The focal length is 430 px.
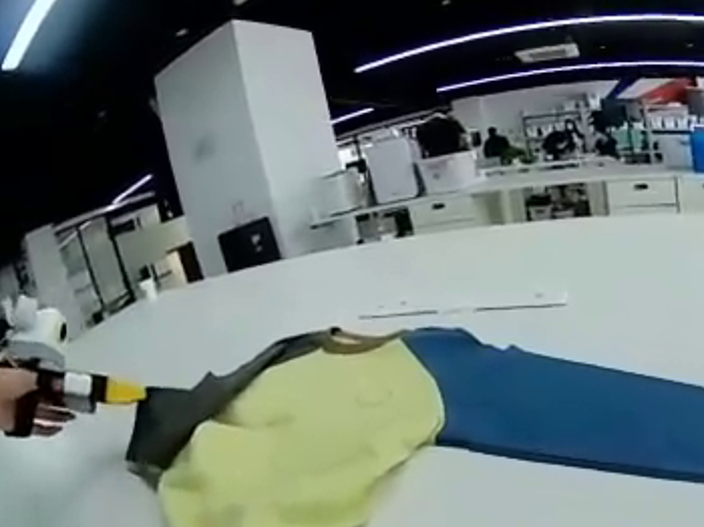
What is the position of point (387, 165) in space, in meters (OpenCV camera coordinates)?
(0.199, -0.606, 2.573)

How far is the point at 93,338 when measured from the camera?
1.282 meters

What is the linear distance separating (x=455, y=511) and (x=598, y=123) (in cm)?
593.2

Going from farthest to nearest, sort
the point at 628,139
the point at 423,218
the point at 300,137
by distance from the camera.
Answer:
the point at 628,139, the point at 300,137, the point at 423,218

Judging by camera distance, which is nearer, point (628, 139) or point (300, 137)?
point (300, 137)

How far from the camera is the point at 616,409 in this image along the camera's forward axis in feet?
0.814

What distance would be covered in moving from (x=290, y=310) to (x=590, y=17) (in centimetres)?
506.7

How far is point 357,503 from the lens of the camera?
0.228 meters

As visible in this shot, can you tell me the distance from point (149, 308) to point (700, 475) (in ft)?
5.123

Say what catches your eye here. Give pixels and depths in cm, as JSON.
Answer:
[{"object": "shirt", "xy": [306, 433], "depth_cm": 33.0}]

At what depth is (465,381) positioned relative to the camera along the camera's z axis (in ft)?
1.141

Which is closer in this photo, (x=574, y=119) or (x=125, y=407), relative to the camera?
(x=125, y=407)

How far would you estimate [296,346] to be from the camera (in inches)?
21.41

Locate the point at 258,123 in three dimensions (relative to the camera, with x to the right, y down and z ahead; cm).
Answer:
(-68.6, -101.6, 289.4)

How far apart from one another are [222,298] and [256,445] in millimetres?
828

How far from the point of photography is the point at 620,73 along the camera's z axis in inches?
186.24

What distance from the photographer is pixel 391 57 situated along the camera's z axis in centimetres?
459.2

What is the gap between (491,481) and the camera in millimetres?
227
